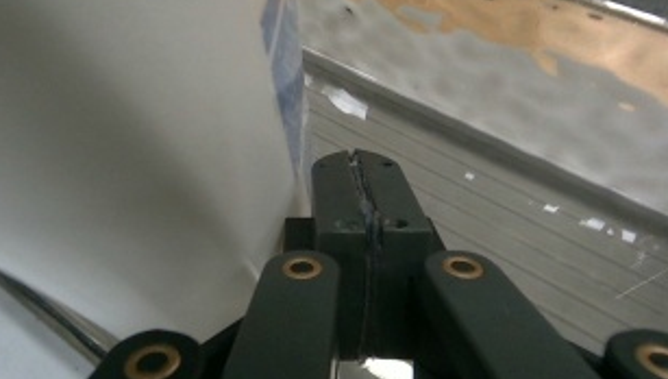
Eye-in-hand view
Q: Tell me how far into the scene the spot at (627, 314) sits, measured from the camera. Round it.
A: Looks like 0.17 meters.
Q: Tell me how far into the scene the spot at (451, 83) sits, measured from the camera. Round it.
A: Looks like 0.20 meters.
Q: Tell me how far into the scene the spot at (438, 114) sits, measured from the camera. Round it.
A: Looks like 0.21 meters.
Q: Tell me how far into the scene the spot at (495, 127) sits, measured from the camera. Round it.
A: Looks like 0.20 meters.
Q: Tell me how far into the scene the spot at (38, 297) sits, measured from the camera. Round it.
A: Looks like 0.17 meters.
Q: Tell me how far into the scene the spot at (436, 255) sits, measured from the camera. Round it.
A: Looks like 0.08 meters.
